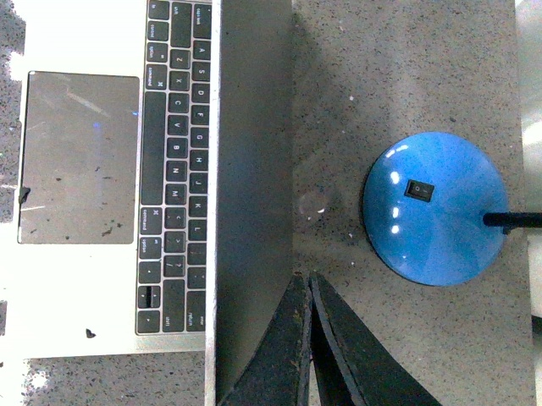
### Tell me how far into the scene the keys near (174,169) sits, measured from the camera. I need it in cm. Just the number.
27.6

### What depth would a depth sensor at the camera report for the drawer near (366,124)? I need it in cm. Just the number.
not found

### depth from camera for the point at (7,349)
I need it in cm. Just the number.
25.0

